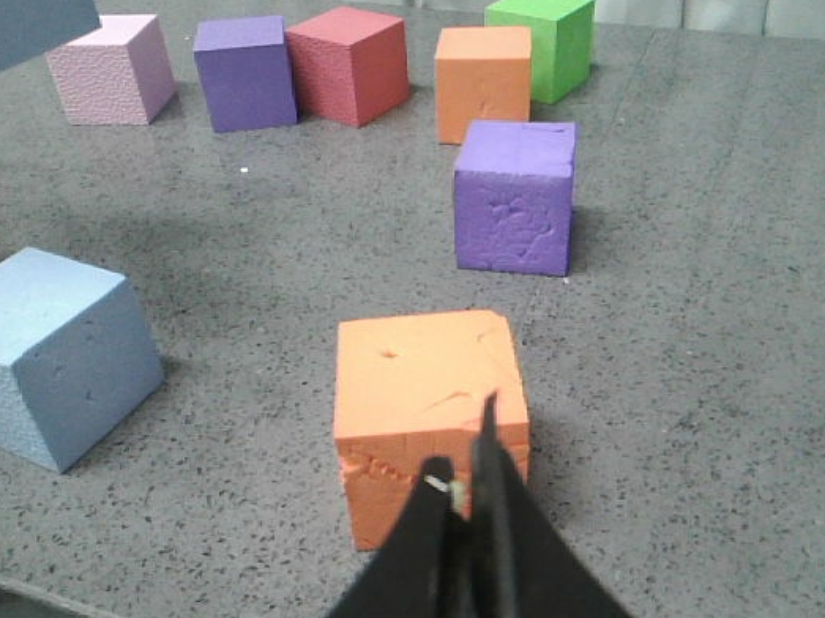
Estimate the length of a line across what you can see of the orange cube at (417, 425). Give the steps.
Real span ~ 6.3 cm
Endpoints: (334, 439), (526, 407)
Span in pixels = sqrt((526 - 334)**2 + (439 - 407)**2) = 195 px
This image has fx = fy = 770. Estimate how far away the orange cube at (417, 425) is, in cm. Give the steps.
Depth = focal length * real span / span in pixels = 770 * 6.3 / 195 = 24.9 cm
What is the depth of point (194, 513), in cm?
29.8
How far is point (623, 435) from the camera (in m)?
0.321
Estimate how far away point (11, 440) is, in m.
0.316
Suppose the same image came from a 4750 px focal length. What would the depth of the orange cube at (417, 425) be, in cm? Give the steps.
Depth = focal length * real span / span in pixels = 4750 * 6.3 / 195 = 153.5 cm
